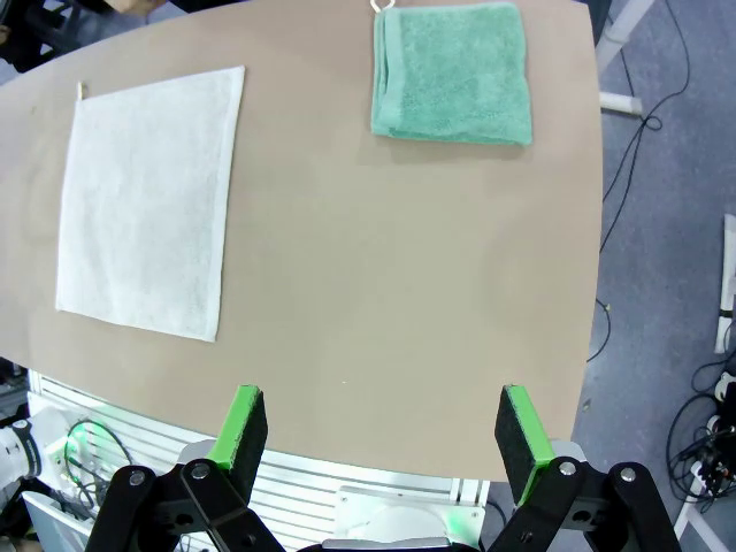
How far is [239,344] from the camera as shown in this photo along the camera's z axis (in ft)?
1.622

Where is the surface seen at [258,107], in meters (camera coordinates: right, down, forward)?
(-0.139, -0.220, 0.472)

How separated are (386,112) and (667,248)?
1.264m

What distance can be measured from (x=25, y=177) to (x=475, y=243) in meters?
0.784

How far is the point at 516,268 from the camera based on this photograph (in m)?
0.428

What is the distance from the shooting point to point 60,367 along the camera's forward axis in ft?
1.864

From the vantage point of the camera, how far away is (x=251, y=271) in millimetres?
485

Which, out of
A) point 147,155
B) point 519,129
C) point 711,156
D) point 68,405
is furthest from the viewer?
point 711,156

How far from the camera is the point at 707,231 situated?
3.712 ft

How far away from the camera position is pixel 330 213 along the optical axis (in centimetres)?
46.3

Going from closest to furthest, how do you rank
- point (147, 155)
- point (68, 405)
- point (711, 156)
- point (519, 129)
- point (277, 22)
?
point (519, 129) < point (277, 22) < point (147, 155) < point (68, 405) < point (711, 156)

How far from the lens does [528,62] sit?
41.0 cm

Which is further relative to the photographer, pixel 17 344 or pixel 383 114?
pixel 17 344

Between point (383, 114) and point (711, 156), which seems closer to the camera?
point (383, 114)

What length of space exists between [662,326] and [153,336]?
4.839 feet

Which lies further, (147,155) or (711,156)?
(711,156)

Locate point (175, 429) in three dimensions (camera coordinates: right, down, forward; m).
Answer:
(-0.361, 0.267, 0.685)

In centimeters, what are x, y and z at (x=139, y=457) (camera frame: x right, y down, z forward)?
(-47.1, 35.1, 71.2)

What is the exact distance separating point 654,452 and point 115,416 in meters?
1.696

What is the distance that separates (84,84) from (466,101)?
61.9 centimetres

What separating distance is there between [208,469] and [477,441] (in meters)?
0.412

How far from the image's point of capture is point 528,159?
41.8 centimetres

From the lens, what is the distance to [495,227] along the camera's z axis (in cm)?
43.0
